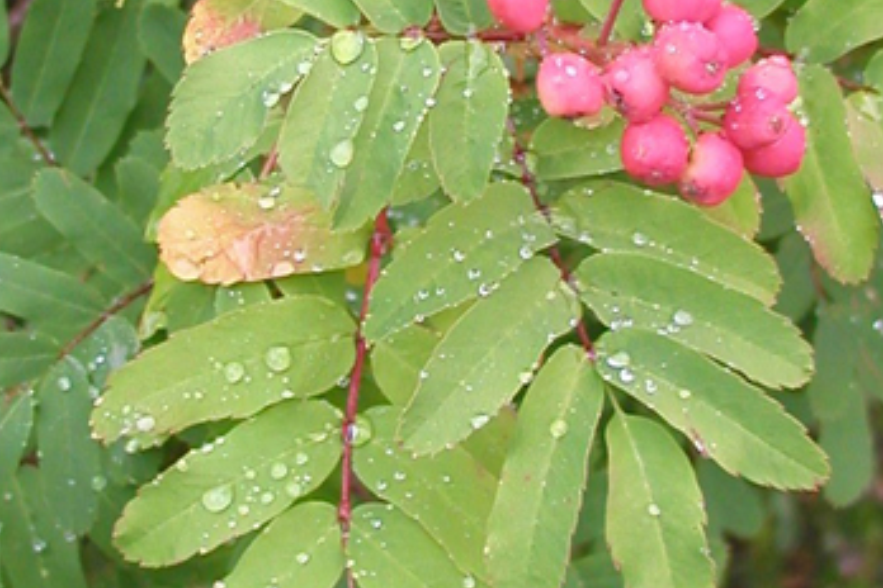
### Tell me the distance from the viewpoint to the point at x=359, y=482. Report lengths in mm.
Maybe 281 millimeters.

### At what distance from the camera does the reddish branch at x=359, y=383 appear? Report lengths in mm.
Looks like 281 millimeters.

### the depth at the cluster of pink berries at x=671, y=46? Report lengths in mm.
The depth is 249 millimeters.

